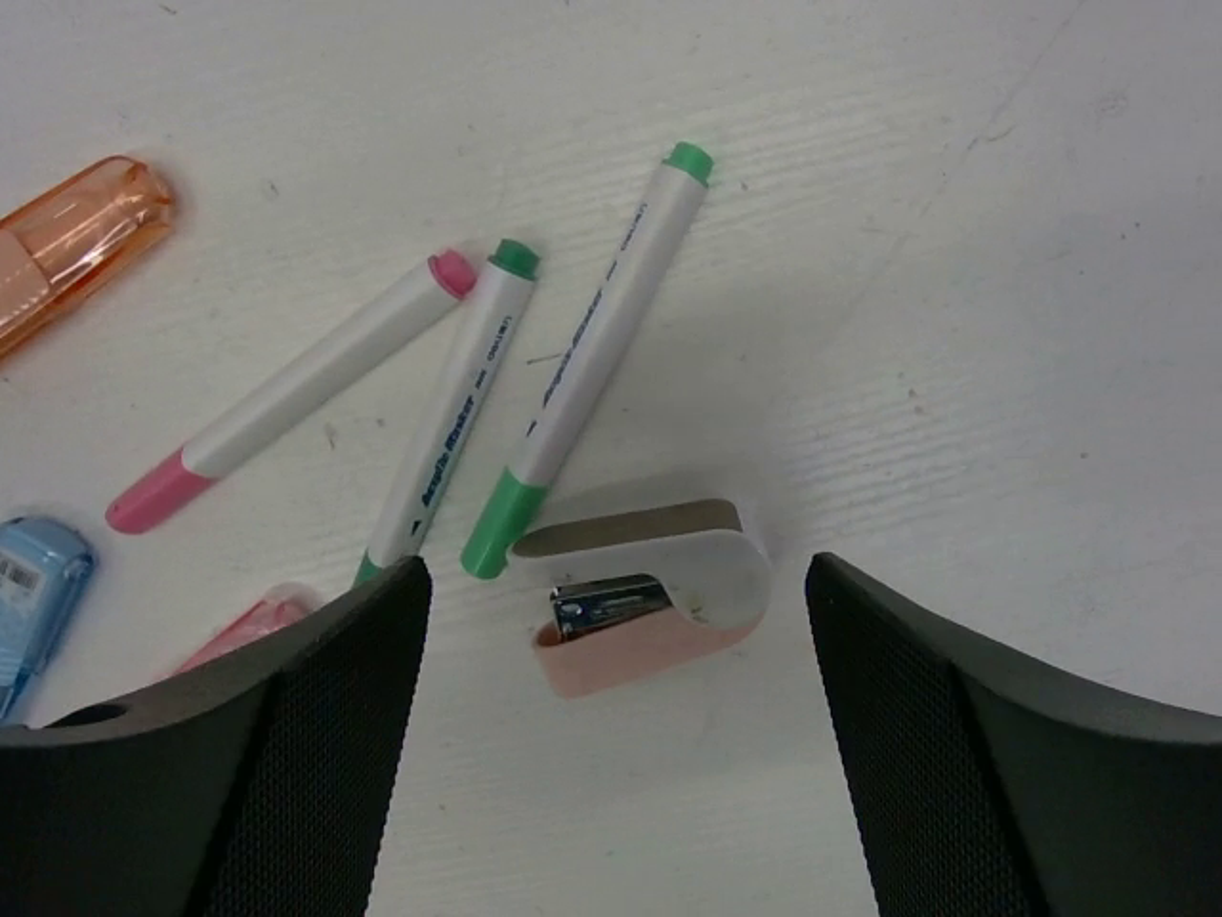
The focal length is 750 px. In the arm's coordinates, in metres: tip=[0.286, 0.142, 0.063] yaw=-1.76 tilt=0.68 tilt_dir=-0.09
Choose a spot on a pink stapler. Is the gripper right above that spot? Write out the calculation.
Pink stapler: at (650, 583)
Spot straight below the gripper: (637, 495)
Gap right in the image ≈ 0.004 m
Gap up in the image ≈ -0.017 m
Image right, in the arm's axes = (cos(yaw), sin(yaw)) = (cos(-1.76), sin(-1.76)) = (-0.188, -0.982)
Image up, in the arm's axes = (-sin(yaw), cos(yaw)) = (0.982, -0.188)
Move = gap right × image right + gap up × image up = 0.004 × (-0.188, -0.982) + (-0.017) × (0.982, -0.188) = (-0.017, -0.001) m
New position = tip + move = (0.286, 0.142) + (-0.017, -0.001) = (0.269, 0.141) m
Length of the move = √((-0.017)² + (-0.001)²) = 0.017 m
Lined up (within 0.02 m)? 0.017 < 0.02, so yes
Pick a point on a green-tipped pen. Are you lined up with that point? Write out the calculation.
Green-tipped pen: at (575, 365)
Spot straight below the gripper: (637, 495)
Gap right in the image ≈ -0.015 m
Gap up in the image ≈ 0.036 m
Image right, in the arm's axes = (cos(yaw), sin(yaw)) = (cos(-1.76), sin(-1.76)) = (-0.188, -0.982)
Image up, in the arm's axes = (-sin(yaw), cos(yaw)) = (0.982, -0.188)
Move = gap right × image right + gap up × image up = -0.015 × (-0.188, -0.982) + 0.036 × (0.982, -0.188) = (0.038, 0.008) m
New position = tip + move = (0.286, 0.142) + (0.038, 0.008) = (0.324, 0.150) m
Length of the move = √(0.038² + 0.008²) = 0.039 m
Lined up (within 0.02 m)? 0.039 ≥ 0.02, so no
